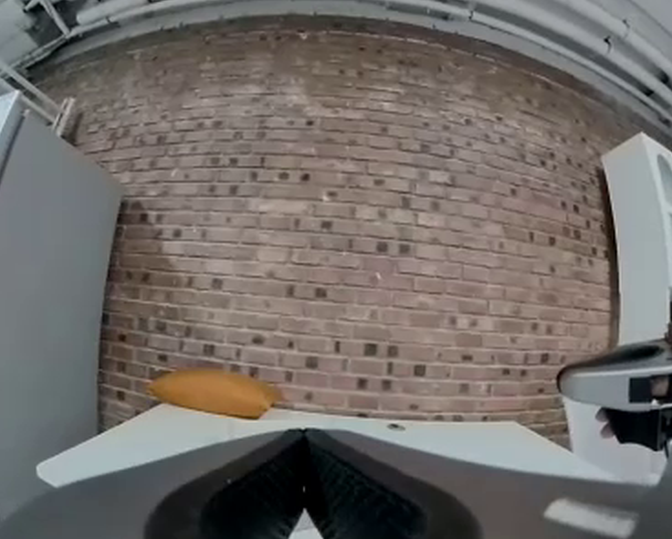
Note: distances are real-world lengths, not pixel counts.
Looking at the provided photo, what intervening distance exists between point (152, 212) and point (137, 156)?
303mm

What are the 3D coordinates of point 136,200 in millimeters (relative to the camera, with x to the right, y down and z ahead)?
(-798, -300, 942)

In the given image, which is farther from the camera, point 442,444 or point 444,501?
point 442,444

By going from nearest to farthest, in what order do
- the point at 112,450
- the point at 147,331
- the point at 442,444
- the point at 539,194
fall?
the point at 112,450 → the point at 442,444 → the point at 147,331 → the point at 539,194

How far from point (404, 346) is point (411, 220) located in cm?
45.2

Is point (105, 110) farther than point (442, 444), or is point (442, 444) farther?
point (105, 110)

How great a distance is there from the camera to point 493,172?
107.3 cm

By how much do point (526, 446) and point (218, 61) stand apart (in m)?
1.940

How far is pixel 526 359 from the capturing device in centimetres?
94.9

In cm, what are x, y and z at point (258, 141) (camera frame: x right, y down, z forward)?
(-29.5, -50.9, 101.7)

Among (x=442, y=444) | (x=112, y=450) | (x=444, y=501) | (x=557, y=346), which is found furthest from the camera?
(x=557, y=346)

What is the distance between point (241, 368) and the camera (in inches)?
33.99

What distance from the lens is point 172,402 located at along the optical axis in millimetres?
686

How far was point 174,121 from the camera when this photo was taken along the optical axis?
1017 mm

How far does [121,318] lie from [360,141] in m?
1.153

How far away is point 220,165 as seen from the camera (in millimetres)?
989

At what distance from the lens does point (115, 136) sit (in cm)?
99.1

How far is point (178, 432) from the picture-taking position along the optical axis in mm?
544

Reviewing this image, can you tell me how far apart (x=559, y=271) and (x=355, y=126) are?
1036mm

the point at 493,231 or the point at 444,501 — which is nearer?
the point at 444,501

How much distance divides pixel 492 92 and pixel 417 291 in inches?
42.49

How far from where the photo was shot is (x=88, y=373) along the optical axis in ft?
2.282

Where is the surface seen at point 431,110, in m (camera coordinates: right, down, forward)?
(0.419, -0.687, 1.104)
